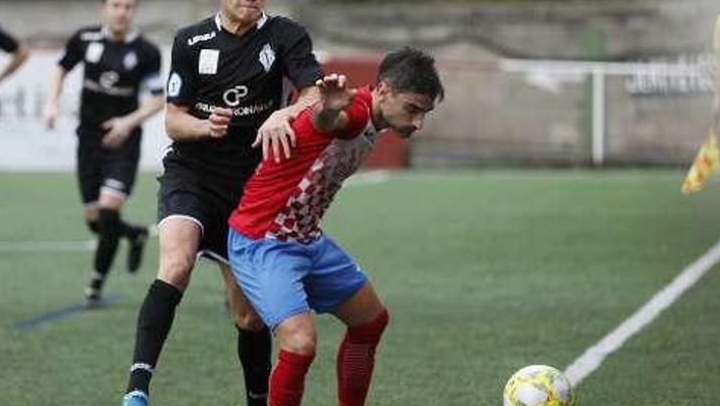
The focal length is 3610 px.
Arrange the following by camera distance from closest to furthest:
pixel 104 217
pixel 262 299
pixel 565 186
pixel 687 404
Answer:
pixel 262 299
pixel 687 404
pixel 104 217
pixel 565 186

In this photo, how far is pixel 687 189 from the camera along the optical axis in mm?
27880

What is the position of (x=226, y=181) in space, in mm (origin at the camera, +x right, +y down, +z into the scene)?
(-540, -87, 14617)

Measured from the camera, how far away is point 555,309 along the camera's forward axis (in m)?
23.1

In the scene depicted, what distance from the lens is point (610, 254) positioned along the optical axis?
97.4 ft

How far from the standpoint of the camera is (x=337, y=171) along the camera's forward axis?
43.8 feet

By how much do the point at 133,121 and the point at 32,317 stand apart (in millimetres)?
1403

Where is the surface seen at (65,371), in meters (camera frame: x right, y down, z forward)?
(-1.51, 0.86, 18.49)

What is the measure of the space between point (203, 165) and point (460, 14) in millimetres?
46206

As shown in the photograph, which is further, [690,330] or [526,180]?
[526,180]

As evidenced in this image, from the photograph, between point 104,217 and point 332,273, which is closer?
point 332,273

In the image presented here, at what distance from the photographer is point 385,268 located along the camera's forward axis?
28.3 meters

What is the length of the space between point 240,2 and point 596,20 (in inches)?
1737

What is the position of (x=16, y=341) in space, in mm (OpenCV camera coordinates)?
(-1970, 792, 20712)

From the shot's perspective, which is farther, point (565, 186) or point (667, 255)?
point (565, 186)

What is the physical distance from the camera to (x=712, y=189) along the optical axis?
121 feet

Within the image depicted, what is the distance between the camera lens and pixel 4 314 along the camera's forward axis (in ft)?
76.1

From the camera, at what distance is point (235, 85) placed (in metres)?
14.5

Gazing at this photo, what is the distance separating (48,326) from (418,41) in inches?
1550

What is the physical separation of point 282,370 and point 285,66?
1.96m

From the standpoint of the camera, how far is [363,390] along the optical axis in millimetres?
14294

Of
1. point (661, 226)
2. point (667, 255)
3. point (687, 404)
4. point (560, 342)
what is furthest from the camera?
point (661, 226)

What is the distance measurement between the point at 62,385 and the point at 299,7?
45.4 metres
